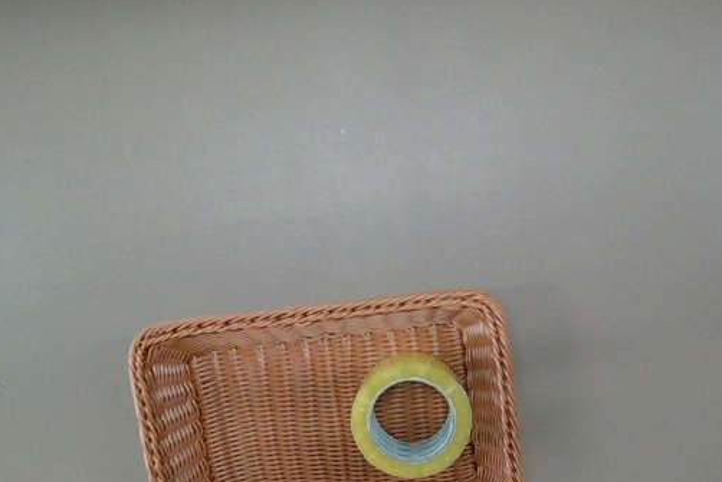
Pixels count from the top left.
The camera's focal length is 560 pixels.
how far is it the tape at (401, 459) to the basket at (245, 396) -> ~17.2 cm
Tell me the width of the tape in the real world. -> ~10.9 cm
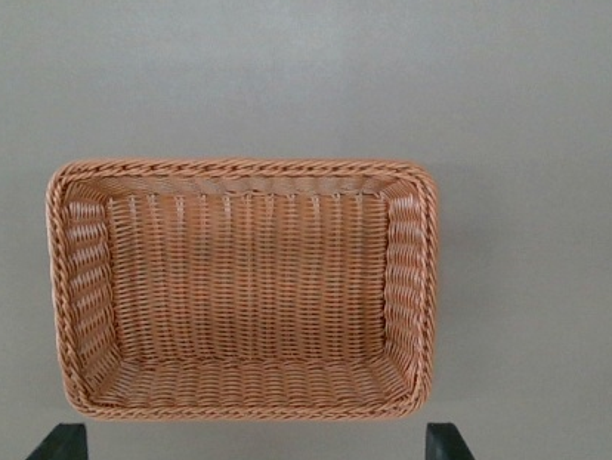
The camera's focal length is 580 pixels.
Tell me the width of the basket in the real world. -> ~23.7 cm
